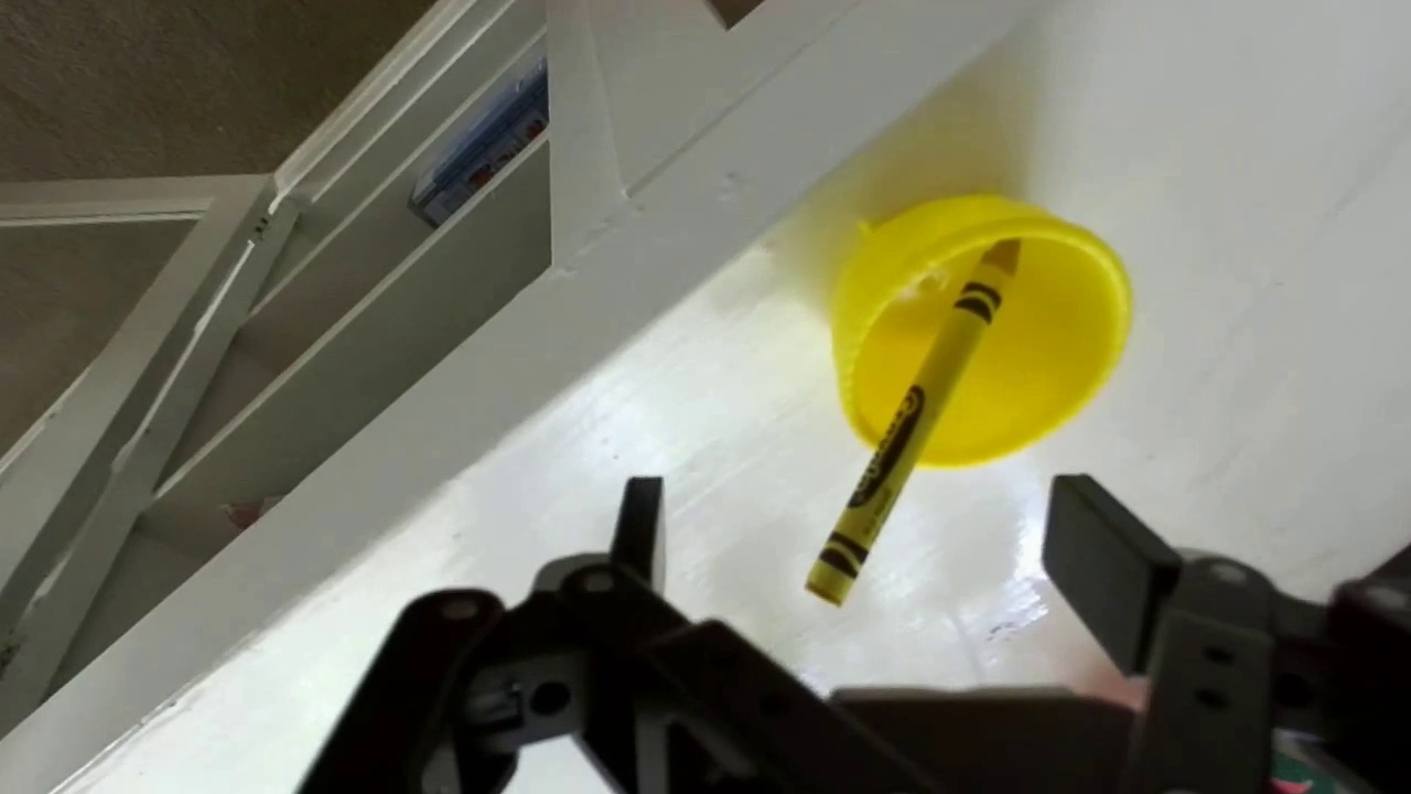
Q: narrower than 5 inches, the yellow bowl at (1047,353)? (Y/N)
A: Y
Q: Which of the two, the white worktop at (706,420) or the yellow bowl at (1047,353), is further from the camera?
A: the white worktop
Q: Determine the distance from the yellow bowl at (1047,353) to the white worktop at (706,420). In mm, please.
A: about 80 millimetres
